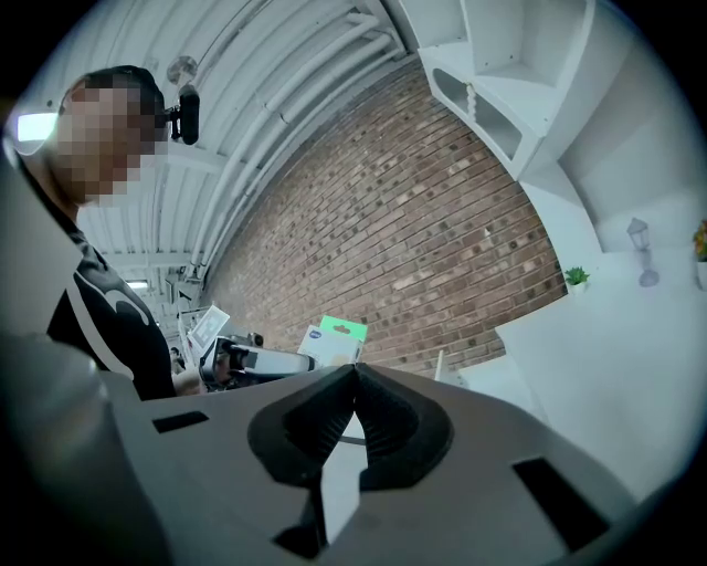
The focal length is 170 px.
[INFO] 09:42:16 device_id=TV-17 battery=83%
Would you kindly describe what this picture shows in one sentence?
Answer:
A fisheye view past dark gripper fingers shows a person in a dark top and cap on the left, a brick wall in the middle, and white shelving with small plants on the right.
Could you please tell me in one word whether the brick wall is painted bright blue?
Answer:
No
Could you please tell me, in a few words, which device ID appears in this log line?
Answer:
The device ID is TV-17.
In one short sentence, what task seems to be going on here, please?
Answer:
A person wearing a head-mounted device seems to be operating or testing a gripper near some white furniture.
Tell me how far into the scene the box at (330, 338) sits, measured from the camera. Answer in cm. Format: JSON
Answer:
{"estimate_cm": 18.5}
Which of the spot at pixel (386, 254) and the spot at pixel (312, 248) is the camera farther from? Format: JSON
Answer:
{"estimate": "spot at pixel (312, 248)"}
